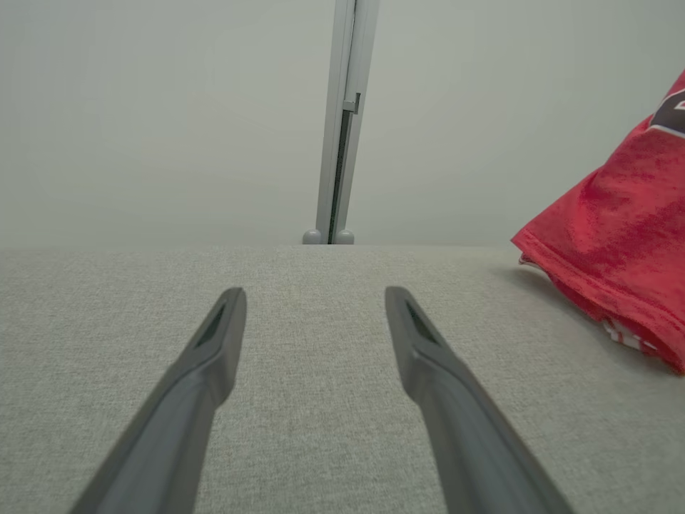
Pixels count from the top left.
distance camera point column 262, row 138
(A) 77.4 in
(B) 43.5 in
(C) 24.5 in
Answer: C
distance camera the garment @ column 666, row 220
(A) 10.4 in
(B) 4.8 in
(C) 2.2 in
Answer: A
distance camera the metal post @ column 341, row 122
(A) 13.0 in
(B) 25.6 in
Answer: B
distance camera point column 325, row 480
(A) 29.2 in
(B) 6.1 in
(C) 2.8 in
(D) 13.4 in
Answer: B
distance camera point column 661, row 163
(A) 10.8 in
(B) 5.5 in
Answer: A
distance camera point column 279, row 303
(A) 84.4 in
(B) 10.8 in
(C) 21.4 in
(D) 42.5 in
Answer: B
